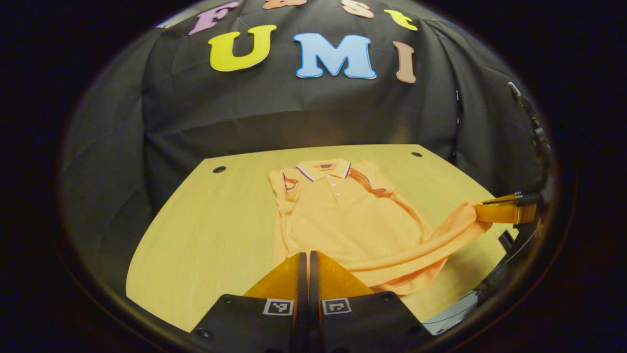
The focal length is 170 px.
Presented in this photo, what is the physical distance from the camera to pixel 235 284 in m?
0.191

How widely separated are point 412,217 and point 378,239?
0.382 ft

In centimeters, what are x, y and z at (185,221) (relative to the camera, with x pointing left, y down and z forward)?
(31.8, 12.5, 30.7)

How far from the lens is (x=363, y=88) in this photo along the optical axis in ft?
2.079

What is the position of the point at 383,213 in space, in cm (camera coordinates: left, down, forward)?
(-16.0, 9.4, 34.3)

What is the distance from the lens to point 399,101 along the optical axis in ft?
2.193

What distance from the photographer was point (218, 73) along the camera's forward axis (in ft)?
1.731

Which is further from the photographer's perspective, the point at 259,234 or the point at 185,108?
the point at 185,108

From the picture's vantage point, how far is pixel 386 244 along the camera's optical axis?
266mm

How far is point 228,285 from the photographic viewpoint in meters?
0.186

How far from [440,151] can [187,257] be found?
1.266 m

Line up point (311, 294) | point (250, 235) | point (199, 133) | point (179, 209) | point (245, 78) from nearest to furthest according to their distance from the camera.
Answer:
point (311, 294) → point (250, 235) → point (179, 209) → point (245, 78) → point (199, 133)

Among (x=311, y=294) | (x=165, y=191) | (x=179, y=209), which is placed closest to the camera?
(x=311, y=294)

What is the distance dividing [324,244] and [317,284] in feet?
0.663

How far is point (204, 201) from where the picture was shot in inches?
15.20

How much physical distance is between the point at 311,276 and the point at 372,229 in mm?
245

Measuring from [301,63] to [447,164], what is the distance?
0.837m

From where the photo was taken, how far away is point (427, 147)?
2.663ft

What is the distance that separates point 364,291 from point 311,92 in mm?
746

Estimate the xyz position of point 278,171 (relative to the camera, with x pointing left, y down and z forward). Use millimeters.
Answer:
(115, -21, 531)

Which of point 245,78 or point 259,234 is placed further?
point 245,78

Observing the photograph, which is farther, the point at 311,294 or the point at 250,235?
the point at 250,235

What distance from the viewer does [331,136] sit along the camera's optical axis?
0.754 metres
